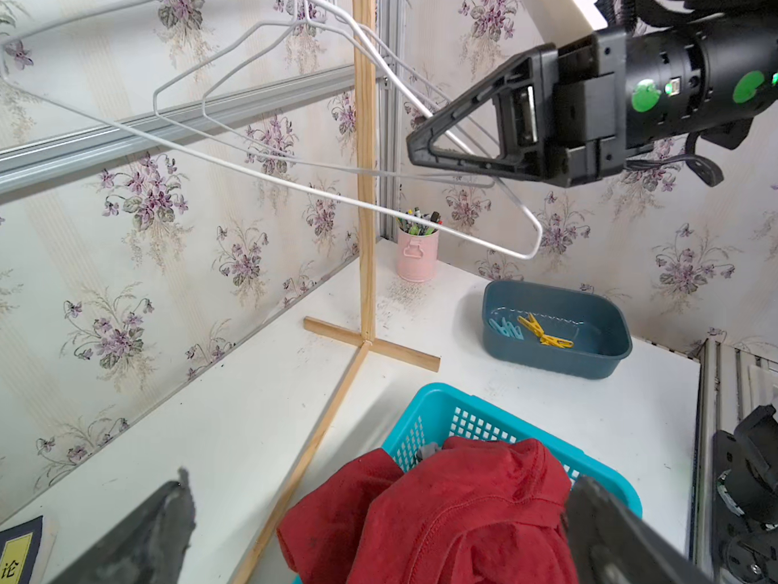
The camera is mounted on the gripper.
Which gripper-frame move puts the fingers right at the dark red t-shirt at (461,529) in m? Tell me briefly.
0.062 m to the right, 0.201 m down and 0.117 m forward to get there.
